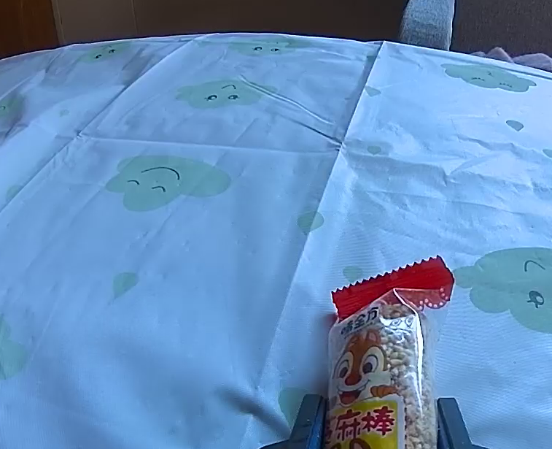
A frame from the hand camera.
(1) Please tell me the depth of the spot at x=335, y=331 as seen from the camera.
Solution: The depth is 12.3 centimetres.
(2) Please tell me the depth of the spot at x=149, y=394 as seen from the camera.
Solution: The depth is 12.9 centimetres.
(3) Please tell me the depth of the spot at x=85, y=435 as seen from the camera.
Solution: The depth is 11.9 centimetres.
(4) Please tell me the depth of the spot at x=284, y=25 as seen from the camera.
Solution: The depth is 127.7 centimetres.
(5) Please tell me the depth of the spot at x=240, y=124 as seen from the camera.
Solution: The depth is 25.7 centimetres.
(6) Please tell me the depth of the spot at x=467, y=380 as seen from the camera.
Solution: The depth is 12.2 centimetres.
